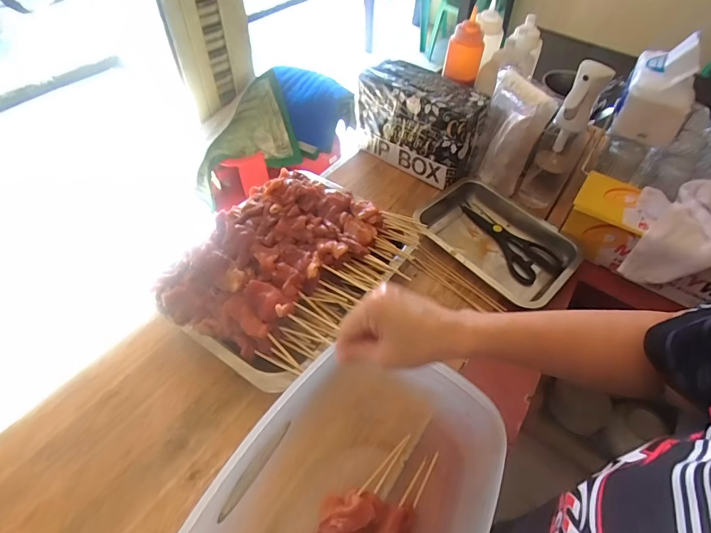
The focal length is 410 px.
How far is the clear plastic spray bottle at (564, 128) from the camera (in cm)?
74.3
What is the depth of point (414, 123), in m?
0.77
